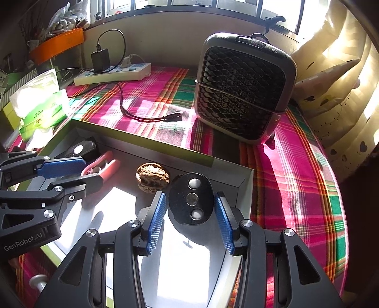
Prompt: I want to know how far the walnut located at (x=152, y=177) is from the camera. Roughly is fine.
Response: Seen from the camera, the walnut located at (x=152, y=177) lies at a depth of 12 cm.

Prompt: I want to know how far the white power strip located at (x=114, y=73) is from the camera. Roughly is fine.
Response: Seen from the camera, the white power strip located at (x=114, y=73) lies at a depth of 29 cm.

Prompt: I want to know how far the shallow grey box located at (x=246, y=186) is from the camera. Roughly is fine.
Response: Seen from the camera, the shallow grey box located at (x=246, y=186) lies at a depth of 12 cm.

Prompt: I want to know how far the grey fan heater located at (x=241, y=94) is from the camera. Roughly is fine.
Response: Seen from the camera, the grey fan heater located at (x=241, y=94) lies at a depth of 14 cm.

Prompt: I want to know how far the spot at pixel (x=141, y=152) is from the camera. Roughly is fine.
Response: Seen from the camera, the spot at pixel (x=141, y=152) lies at a depth of 15 cm.

